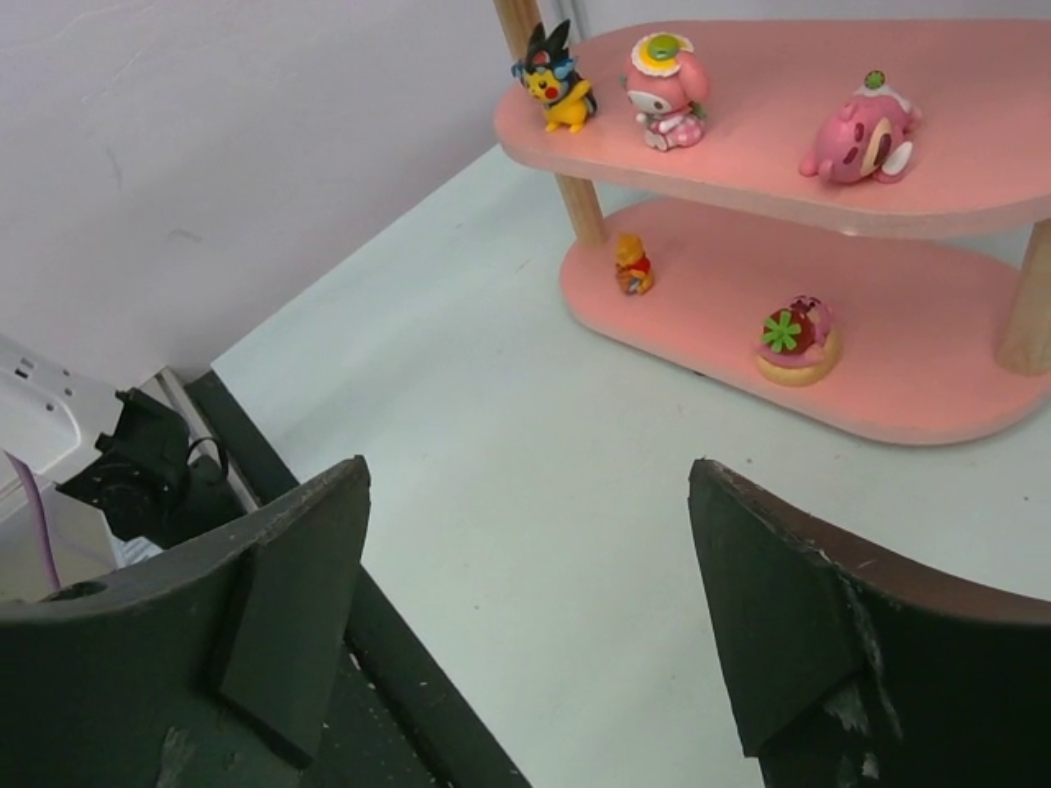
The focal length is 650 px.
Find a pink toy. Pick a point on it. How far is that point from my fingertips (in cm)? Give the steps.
Where the fingertips would meet: at (527, 471), depth ≈ 14.9 cm
Pink toy: at (665, 81), depth ≈ 33.9 cm
Ahead = object depth - fingertip depth = 33.9 - 14.9 = 19.0 cm
Right of the fingertips ≈ 7.2 cm
Down from the fingertips ≈ -18.5 cm
Straight-line distance = √(ahead² + right² + down²) = √(19.0² + 7.2² + (-18.5)²) = 27.5 cm
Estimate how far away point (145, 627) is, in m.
0.064
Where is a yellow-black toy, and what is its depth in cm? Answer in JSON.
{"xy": [546, 69], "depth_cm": 39.2}
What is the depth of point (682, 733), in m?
0.354
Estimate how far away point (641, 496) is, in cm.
45.6
